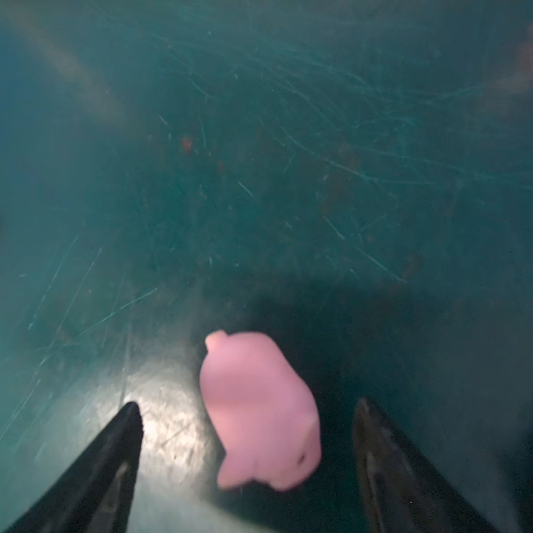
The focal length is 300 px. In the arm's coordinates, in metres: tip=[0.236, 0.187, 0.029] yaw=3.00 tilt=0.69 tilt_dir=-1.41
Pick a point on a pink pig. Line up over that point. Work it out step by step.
Pink pig: pixel (257, 396)
Where the gripper would land: (236, 417)
Offset right in the image ~ 0.008 m
Offset up in the image ~ 0.007 m
Image right, in the arm's axes = (cos(yaw), sin(yaw)) = (cos(3.00), sin(3.00)) = (-0.990, 0.141)
Image up, in the arm's axes = (-sin(yaw), cos(yaw)) = (-0.141, -0.990)
Move = offset right * image right + offset up * image up = 0.008 * (-0.990, 0.141) + 0.007 * (-0.141, -0.990) = (-0.009, -0.006) m
Target = tip + move = (0.236, 0.187) + (-0.009, -0.006) = (0.227, 0.181) m
Distance to move = sqrt((-0.009)**2 + (-0.006)**2) = 0.011 m
Already lined up (within 0.02 m)? 0.011 < 0.02, so yes
